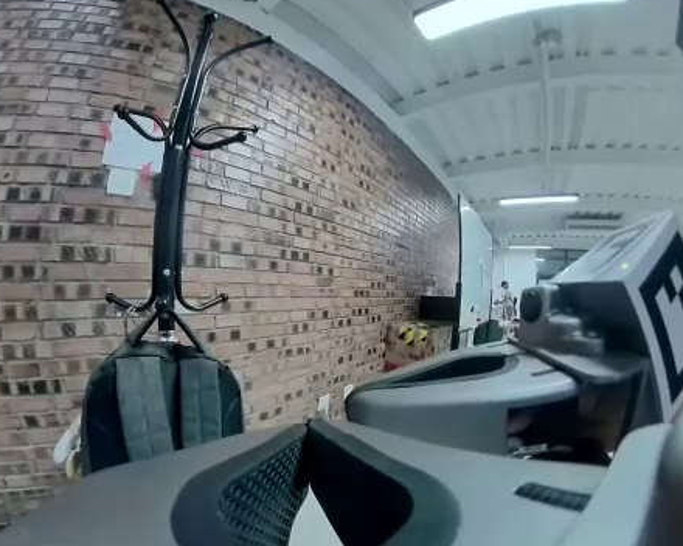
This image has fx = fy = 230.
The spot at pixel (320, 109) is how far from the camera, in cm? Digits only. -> 126
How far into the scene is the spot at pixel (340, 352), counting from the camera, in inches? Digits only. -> 53
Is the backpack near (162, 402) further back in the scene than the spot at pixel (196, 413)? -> No
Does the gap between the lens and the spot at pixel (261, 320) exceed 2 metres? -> No
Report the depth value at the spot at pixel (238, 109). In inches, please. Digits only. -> 34
